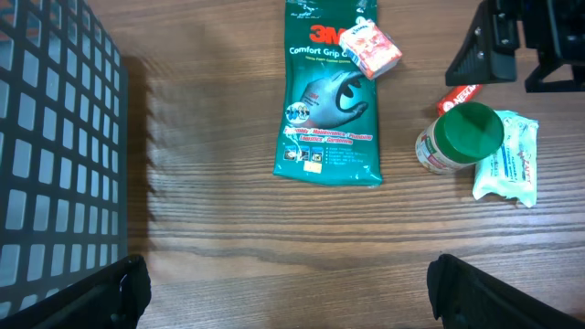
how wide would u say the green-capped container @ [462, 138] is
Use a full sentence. The green-capped container @ [462, 138] measures 2.4 inches across.
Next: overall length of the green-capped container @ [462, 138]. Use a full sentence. The object referred to as the green-capped container @ [462, 138] is roughly 3.9 inches long.
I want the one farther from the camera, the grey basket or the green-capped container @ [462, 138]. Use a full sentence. Comparing how far the grey basket and the green-capped container @ [462, 138] are from the camera, the farther is the green-capped container.
